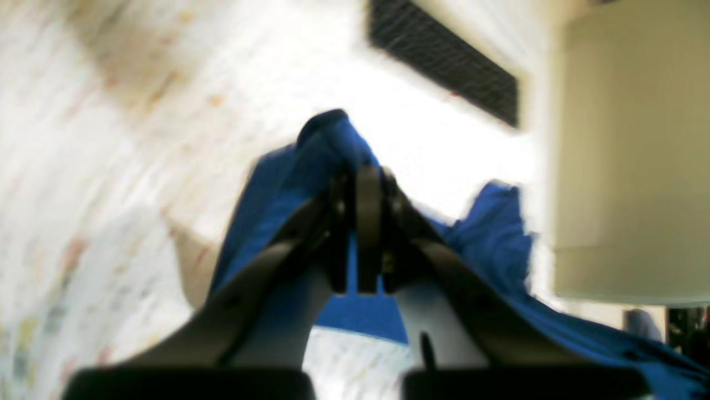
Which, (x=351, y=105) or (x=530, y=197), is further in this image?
(x=530, y=197)

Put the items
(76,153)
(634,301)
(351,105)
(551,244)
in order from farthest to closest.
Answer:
(551,244) → (634,301) → (351,105) → (76,153)

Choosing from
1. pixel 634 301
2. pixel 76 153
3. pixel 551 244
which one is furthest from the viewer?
pixel 551 244

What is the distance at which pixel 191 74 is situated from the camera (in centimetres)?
28.1

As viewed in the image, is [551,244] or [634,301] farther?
[551,244]

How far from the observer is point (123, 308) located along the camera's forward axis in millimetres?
234

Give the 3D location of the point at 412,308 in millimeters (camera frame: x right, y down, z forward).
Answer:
(15, 30, 88)

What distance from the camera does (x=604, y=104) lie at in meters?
0.67

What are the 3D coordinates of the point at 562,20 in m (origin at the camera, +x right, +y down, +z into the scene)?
(0.572, -0.516, 0.844)

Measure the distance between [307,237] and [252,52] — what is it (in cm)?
30.6

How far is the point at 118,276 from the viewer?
23.5 cm

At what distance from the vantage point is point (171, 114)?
0.27 m

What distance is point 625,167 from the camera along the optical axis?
614 millimetres

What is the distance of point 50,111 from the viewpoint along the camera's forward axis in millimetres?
221

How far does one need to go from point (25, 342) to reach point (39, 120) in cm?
15.8

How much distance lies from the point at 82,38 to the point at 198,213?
16.4 centimetres

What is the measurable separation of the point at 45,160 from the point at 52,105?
0.04 metres

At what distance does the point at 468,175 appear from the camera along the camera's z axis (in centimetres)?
52.0

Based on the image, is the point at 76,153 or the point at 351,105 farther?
the point at 351,105

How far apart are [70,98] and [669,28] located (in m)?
1.00

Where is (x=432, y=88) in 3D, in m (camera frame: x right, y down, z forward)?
(0.115, -0.186, 0.485)

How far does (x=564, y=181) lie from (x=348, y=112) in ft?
1.93

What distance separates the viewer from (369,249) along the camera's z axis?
3.81 inches
